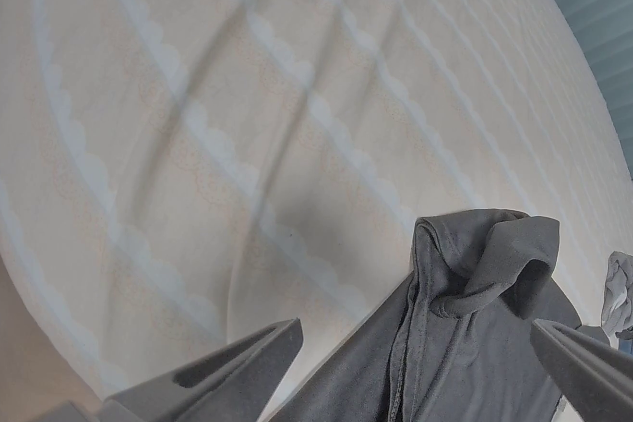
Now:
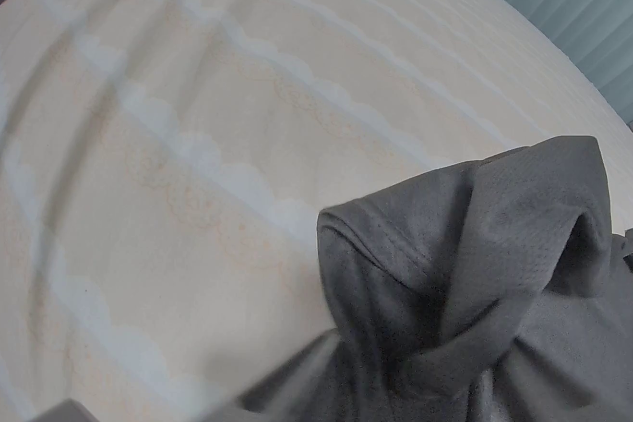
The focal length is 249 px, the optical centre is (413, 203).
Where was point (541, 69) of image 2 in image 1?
[573, 122]
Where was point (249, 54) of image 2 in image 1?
[391, 93]
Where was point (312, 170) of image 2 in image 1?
[418, 192]
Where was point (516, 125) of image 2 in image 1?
[531, 177]
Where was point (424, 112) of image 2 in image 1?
[479, 162]
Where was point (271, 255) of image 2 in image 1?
[394, 234]
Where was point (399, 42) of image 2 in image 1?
[478, 97]
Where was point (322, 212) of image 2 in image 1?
[421, 218]
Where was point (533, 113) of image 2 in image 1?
[548, 167]
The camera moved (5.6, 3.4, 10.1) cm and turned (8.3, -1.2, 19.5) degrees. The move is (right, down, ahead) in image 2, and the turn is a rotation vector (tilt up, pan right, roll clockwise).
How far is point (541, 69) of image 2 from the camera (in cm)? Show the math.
Same point in image 1: (573, 122)
Lens distortion: too large to triangulate
Depth by eye ≈ 41.8 cm
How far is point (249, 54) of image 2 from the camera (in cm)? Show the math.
Same point in image 1: (391, 93)
Lens distortion: too large to triangulate
Depth by eye ≈ 11.7 cm
